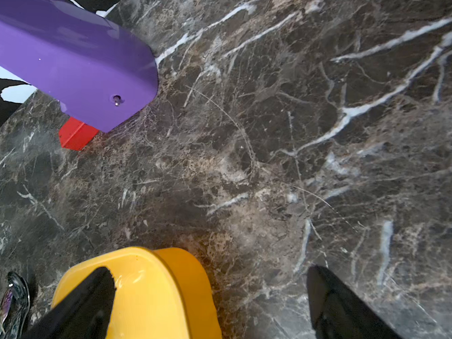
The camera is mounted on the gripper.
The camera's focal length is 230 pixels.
Operator: Move the end effector until it points at the purple wedge stand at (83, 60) — how far in each direction, sideways and vertical?
(A) left 12.4 cm, up 5.8 cm (B) right 12.4 cm, up 5.8 cm (C) left 12.4 cm, down 5.8 cm (D) right 12.4 cm, down 5.8 cm
Robot: (A)
Operator: Question for the scene: gripper goes 10 cm ahead in its facing direction — is the small red block still beyond it?
(A) No (B) Yes
Robot: (B)
Operator: Along the gripper's pointing direction, how far is the fingertip plane from the purple wedge stand?
(A) 17.1 cm (B) 29.9 cm
Robot: (A)
Operator: so is the small red block left of the tool tip or what
(A) Yes (B) No
Robot: (A)
